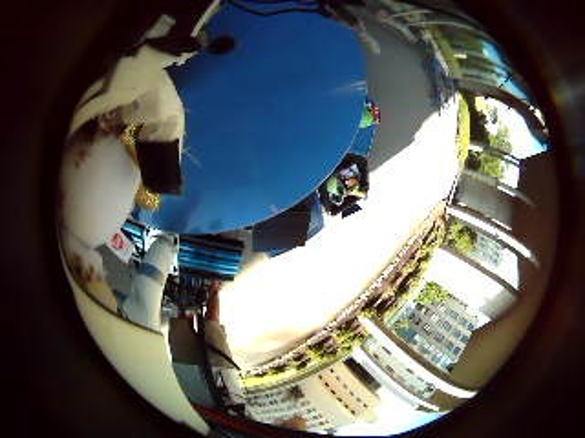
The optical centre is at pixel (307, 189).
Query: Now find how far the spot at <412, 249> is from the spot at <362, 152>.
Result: approx. 498.5 centimeters
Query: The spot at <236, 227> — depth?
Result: approx. 38.2 centimeters
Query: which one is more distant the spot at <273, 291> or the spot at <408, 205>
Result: the spot at <408, 205>
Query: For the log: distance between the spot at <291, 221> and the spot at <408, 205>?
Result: approx. 339.6 centimeters
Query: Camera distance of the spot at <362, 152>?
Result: approx. 98.1 centimeters
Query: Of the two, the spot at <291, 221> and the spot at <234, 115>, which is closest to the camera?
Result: the spot at <234, 115>
